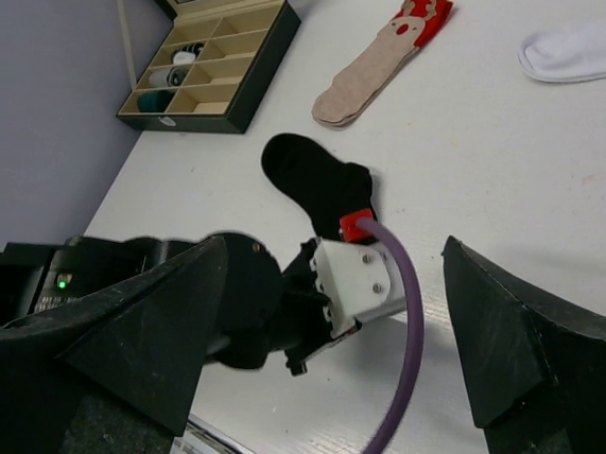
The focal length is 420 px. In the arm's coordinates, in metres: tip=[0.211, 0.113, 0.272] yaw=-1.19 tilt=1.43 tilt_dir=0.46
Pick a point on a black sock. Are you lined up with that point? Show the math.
Black sock: at (329, 188)
Going straight down, the gripper lands at: (497, 361)
Gap right in the picture: about -0.164 m
Gap up in the picture: about 0.213 m
Picture right, in the arm's axes = (cos(yaw), sin(yaw)) = (cos(-1.19), sin(-1.19)) = (0.372, -0.928)
Picture up, in the arm's axes = (-sin(yaw), cos(yaw)) = (0.928, 0.372)
Move = gap right * picture right + gap up * picture up = -0.164 * (0.372, -0.928) + 0.213 * (0.928, 0.372) = (0.137, 0.231) m
New position = tip + move = (0.211, 0.113) + (0.137, 0.231) = (0.348, 0.344) m
Distance to move = sqrt(0.137^2 + 0.231^2) = 0.269 m
Lined up (within 0.02 m)? 0.269 >= 0.02, so no
